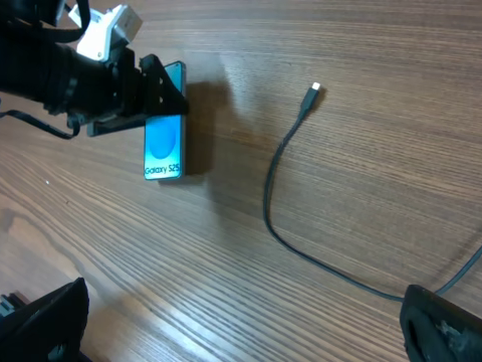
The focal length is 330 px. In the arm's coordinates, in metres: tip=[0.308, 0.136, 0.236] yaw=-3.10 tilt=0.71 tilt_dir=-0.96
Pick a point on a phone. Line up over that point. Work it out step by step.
Phone: at (164, 146)
Where the gripper would land: (352, 253)
Offset right in the image ~ -0.210 m
Offset up in the image ~ 0.122 m
Image right, in the arm's axes = (cos(yaw), sin(yaw)) = (cos(-3.10), sin(-3.10)) = (-0.999, -0.042)
Image up, in the arm's axes = (-sin(yaw), cos(yaw)) = (0.042, -0.999)
Move = offset right * image right + offset up * image up = -0.210 * (-0.999, -0.042) + 0.122 * (0.042, -0.999) = (0.215, -0.113) m
Goal = tip + move = (0.308, 0.136) + (0.215, -0.113) = (0.523, 0.023) m
Distance to move = sqrt(0.215**2 + (-0.113)**2) = 0.243 m
Lined up to begin with (within 0.02 m)? 0.243 >= 0.02, so no
